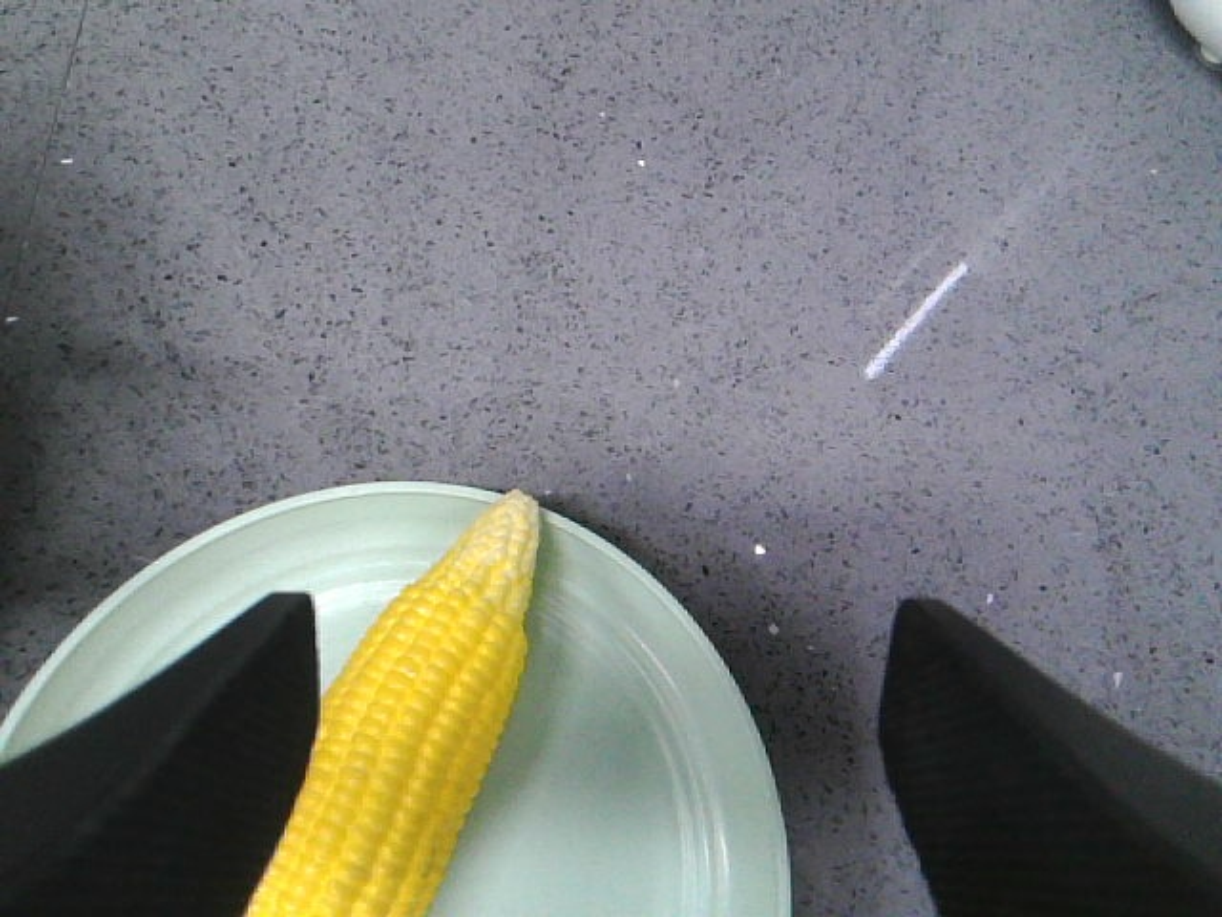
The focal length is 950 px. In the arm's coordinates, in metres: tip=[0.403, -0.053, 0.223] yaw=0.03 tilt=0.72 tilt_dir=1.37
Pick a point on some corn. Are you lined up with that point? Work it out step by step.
Corn: pixel (417, 705)
Spot straight below the gripper: (501, 708)
Offset right in the image ≈ -0.021 m
Offset up in the image ≈ 0.000 m
Image right, in the arm's axes = (cos(yaw), sin(yaw)) = (cos(0.03), sin(0.03)) = (1.000, 0.030)
Image up, in the arm's axes = (-sin(yaw), cos(yaw)) = (-0.030, 1.000)
Move = offset right * image right + offset up * image up = -0.021 * (1.000, 0.030) + 0.000 * (-0.030, 1.000) = (-0.021, -0.001) m
Target = tip + move = (0.403, -0.053) + (-0.021, -0.001) = (0.382, -0.054) m
Length of the move = sqrt((-0.021)^2 + (-0.001)^2) = 0.021 m
Lined up (within 0.02 m)? 0.021 >= 0.02, so no
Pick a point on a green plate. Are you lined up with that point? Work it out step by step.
Green plate: pixel (625, 803)
Spot straight below the gripper: (501, 708)
Offset right in the image ≈ 0.036 m
Offset up in the image ≈ -0.023 m
Image right, in the arm's axes = (cos(yaw), sin(yaw)) = (cos(0.03), sin(0.03)) = (1.000, 0.030)
Image up, in the arm's axes = (-sin(yaw), cos(yaw)) = (-0.030, 1.000)
Move = offset right * image right + offset up * image up = 0.036 * (1.000, 0.030) + (-0.023) * (-0.030, 1.000) = (0.037, -0.022) m
Target = tip + move = (0.403, -0.053) + (0.037, -0.022) = (0.440, -0.075) m
Length of the move = sqrt(0.037^2 + (-0.022)^2) = 0.043 m
Lined up (within 0.02 m)? 0.043 >= 0.02, so no
